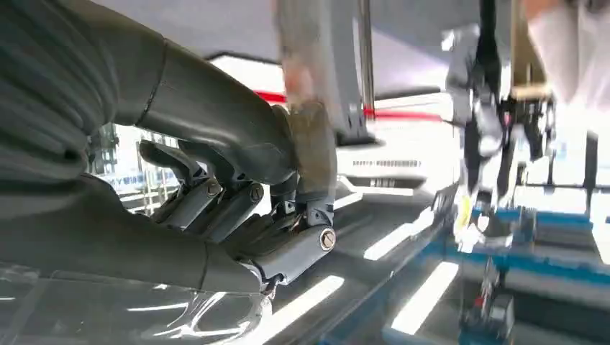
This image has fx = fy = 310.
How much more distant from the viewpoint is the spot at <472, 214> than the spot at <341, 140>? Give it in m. 0.68 m
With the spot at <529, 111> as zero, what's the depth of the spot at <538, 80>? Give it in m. -1.81 m
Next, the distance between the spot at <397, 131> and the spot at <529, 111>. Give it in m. 4.27 m
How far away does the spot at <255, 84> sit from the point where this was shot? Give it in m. 3.88 m
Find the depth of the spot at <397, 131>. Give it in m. 8.07 m
